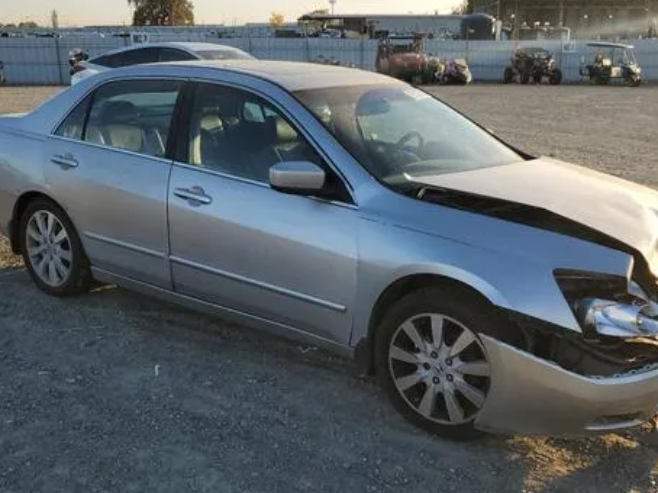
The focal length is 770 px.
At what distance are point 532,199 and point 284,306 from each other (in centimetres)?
141

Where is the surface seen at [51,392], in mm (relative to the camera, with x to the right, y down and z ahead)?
(-1486, 781, 4119)

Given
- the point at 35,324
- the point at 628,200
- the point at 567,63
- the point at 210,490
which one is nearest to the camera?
the point at 210,490

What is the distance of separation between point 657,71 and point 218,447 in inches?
1580

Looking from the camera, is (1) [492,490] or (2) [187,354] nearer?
(1) [492,490]

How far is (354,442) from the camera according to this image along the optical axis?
364cm

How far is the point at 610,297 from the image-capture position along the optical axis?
10.8ft

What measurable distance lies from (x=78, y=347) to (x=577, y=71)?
1435 inches

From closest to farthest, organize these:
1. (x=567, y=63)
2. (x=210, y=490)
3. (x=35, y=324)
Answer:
(x=210, y=490) < (x=35, y=324) < (x=567, y=63)

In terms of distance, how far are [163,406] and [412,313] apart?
1.40 meters

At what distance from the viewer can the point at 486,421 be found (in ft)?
11.3

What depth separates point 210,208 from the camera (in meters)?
4.35

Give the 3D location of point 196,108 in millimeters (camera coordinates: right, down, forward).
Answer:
(-795, -829, 4644)

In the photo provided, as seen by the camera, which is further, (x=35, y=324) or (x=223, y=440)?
(x=35, y=324)

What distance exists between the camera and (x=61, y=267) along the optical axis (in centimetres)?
538

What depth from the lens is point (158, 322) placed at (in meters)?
5.09

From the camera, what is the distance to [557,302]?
3221mm

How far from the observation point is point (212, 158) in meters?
4.49

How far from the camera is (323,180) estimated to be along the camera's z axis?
3.87m

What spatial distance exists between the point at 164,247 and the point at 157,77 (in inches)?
43.9

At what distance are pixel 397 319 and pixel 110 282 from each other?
232 centimetres

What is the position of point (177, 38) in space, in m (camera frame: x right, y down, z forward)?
(-7.51, -10.31, 38.54)

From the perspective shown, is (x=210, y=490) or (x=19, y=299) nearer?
(x=210, y=490)
